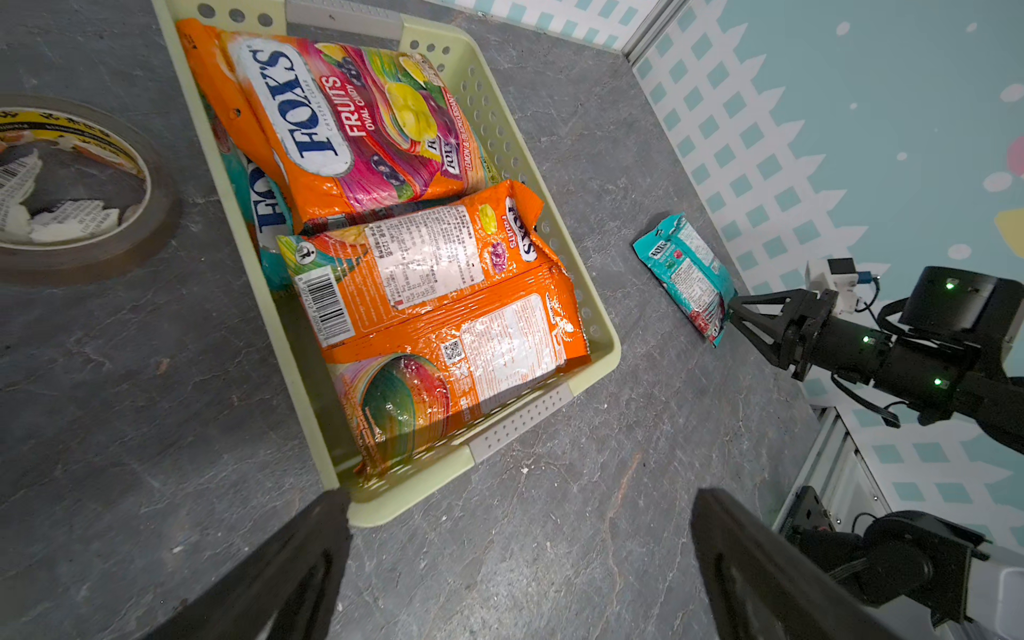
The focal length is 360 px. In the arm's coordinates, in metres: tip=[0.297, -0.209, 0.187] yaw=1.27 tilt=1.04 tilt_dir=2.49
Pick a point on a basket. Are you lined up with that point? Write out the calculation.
Basket: pixel (382, 496)
Spot straight below the gripper: (417, 509)
Error right in the picture ≈ -0.016 m
Error up in the picture ≈ 0.005 m
Picture right, in the arm's axes = (cos(yaw), sin(yaw)) = (cos(1.27), sin(1.27)) = (0.296, 0.955)
Picture up, in the arm's axes = (-sin(yaw), cos(yaw)) = (-0.955, 0.296)
Move = error right · picture right + error up · picture up = -0.016 · (0.296, 0.955) + 0.005 · (-0.955, 0.296) = (-0.010, -0.014) m
Target = tip + move = (0.297, -0.209) + (-0.010, -0.014) = (0.287, -0.223) m
Length of the move = √((-0.010)² + (-0.014)²) = 0.017 m
Lined up (within 0.02 m)? 0.017 < 0.02, so yes
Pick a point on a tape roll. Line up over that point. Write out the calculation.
Tape roll: pixel (97, 258)
Spot straight below the gripper: (417, 509)
Error right in the picture ≈ -0.166 m
Error up in the picture ≈ 0.111 m
Picture right, in the arm's axes = (cos(yaw), sin(yaw)) = (cos(1.27), sin(1.27)) = (0.296, 0.955)
Picture up, in the arm's axes = (-sin(yaw), cos(yaw)) = (-0.955, 0.296)
Move = error right · picture right + error up · picture up = -0.166 · (0.296, 0.955) + 0.111 · (-0.955, 0.296) = (-0.155, -0.126) m
Target = tip + move = (0.297, -0.209) + (-0.155, -0.126) = (0.142, -0.335) m
Length of the move = √((-0.155)² + (-0.126)²) = 0.200 m
Lined up before moving (within 0.02 m)? 0.200 ≥ 0.02, so no
